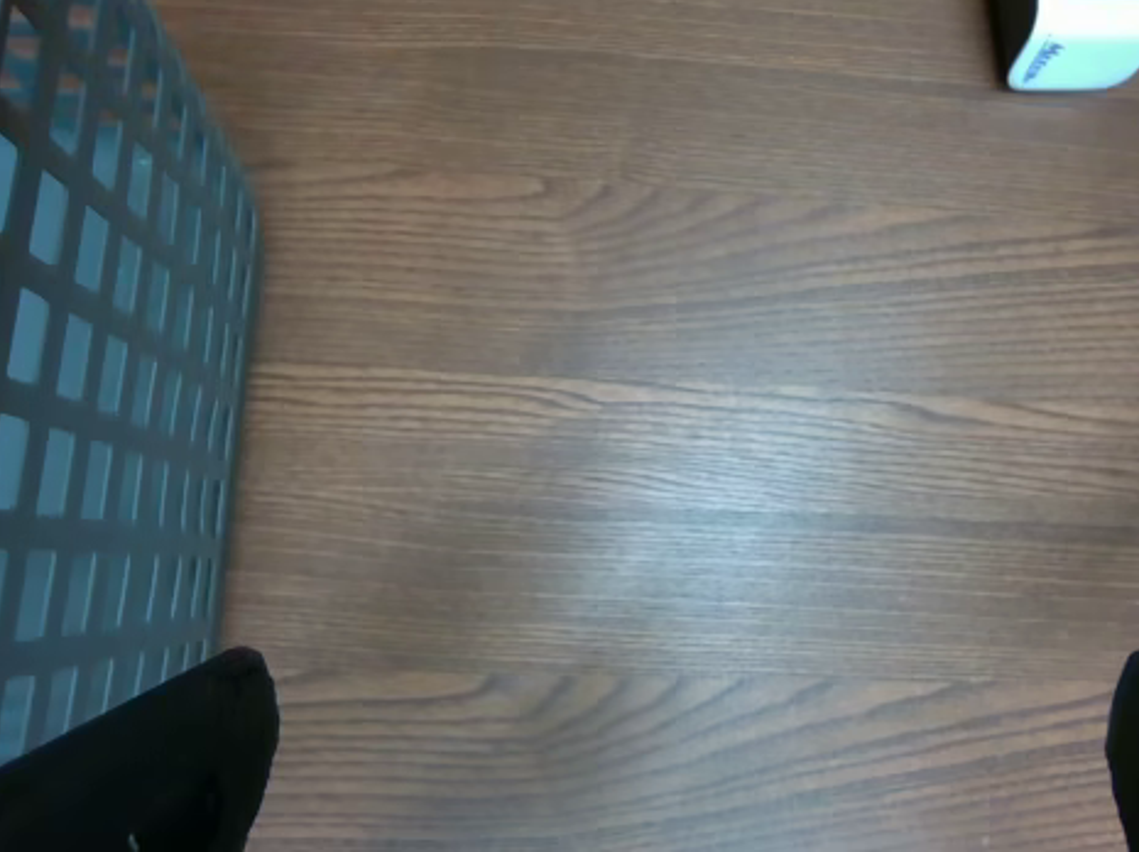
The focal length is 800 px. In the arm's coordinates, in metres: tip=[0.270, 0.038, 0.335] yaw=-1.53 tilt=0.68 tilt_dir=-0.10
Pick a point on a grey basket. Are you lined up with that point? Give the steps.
Grey basket: at (74, 216)
Spot straight below the gripper: (604, 614)
Error right in the picture ≈ -0.173 m
Error up in the picture ≈ 0.124 m
Picture right, in the arm's axes = (cos(yaw), sin(yaw)) = (cos(-1.53), sin(-1.53)) = (0.041, -0.999)
Picture up, in the arm's axes = (-sin(yaw), cos(yaw)) = (0.999, 0.041)
Move = error right × picture right + error up × picture up = -0.173 × (0.041, -0.999) + 0.124 × (0.999, 0.041) = (0.117, 0.178) m
New position = tip + move = (0.270, 0.038) + (0.117, 0.178) = (0.387, 0.216) m
Distance to move = √(0.117² + 0.178²) = 0.213 m
Lined up (within 0.02 m)? 0.213 ≥ 0.02, so no
